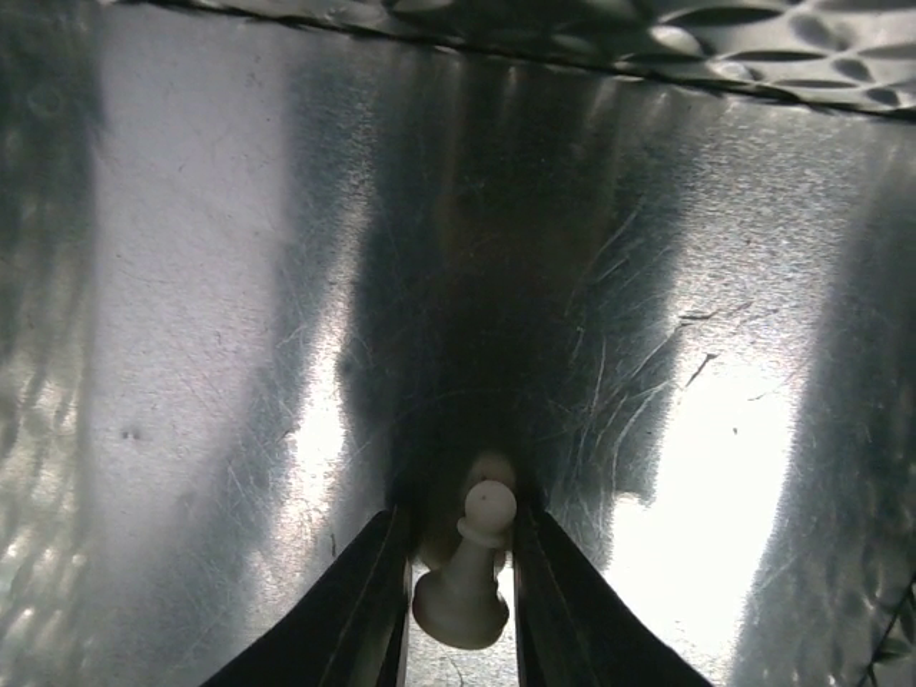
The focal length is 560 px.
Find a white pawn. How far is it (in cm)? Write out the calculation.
Pixel: (460, 607)
Endpoints: (457, 646), (469, 490)
Size in the image = √((469 - 457)² + (646 - 490)²) = 156 px
Physical size ≈ 2.5 cm
Distance = focal length · physical size / size in the image = 560 · 2.5 / 156 = 9.0 cm
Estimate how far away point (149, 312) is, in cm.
8.9
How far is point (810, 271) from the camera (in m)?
0.080
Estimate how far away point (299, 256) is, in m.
0.085
